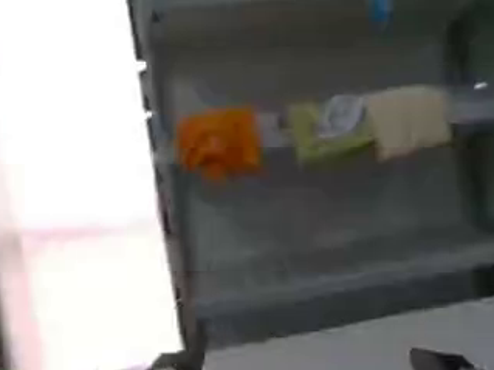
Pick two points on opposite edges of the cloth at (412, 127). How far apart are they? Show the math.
Physical size ≈ 15.2 cm
Edges: (402, 88), (418, 149)
Size in pixels = √((418 − 402)² + (149 − 88)²) = 63 px
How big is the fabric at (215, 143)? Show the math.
Physical size ≈ 18.7 cm
Edges: (176, 147), (260, 140)
Size in pixels = √((260 − 176)² + (147 − 140)²) = 84 px
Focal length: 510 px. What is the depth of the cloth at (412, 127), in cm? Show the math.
Depth = focal length × physical size ÷ size in pixels = 510 × 15.2 ÷ 63 = 123.0 cm
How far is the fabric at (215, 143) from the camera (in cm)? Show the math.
Depth = focal length × physical size ÷ size in pixels = 510 × 18.7 ÷ 84 = 113.5 cm
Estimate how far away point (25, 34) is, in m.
1.625
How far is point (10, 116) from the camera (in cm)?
164.9
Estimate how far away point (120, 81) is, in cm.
166.0
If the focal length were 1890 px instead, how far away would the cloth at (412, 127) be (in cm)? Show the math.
Depth = focal length × physical size ÷ size in pixels = 1890 × 15.2 ÷ 63 = 456.0 cm
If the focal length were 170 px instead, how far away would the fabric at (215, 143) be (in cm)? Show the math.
Depth = focal length × physical size ÷ size in pixels = 170 × 18.7 ÷ 84 = 37.8 cm
